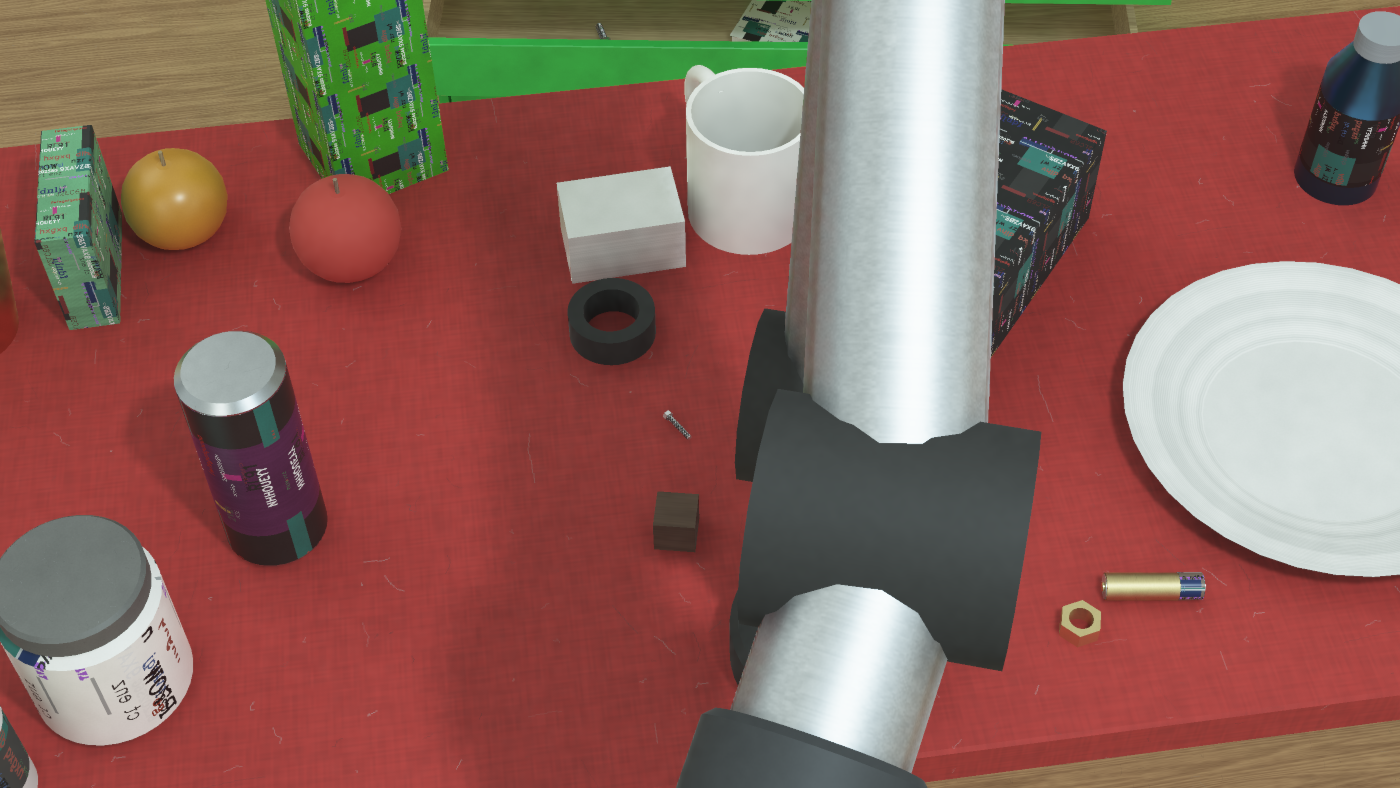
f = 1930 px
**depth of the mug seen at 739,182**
Roughly 1.099 meters from the viewpoint.

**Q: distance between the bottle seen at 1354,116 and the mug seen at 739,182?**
It's about 0.358 meters.

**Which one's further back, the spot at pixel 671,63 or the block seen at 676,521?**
The spot at pixel 671,63, by depth.

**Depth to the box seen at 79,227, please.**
Its depth is about 1.061 meters.

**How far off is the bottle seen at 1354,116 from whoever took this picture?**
1.113 meters or so.

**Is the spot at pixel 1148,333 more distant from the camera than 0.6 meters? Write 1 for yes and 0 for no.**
1

